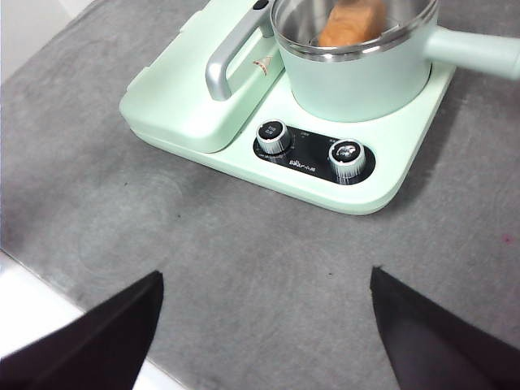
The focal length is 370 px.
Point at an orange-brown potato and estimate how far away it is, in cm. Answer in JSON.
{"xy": [351, 24], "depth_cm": 34.4}
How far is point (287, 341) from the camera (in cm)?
33.7
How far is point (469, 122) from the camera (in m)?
0.412
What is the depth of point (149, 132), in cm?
45.0
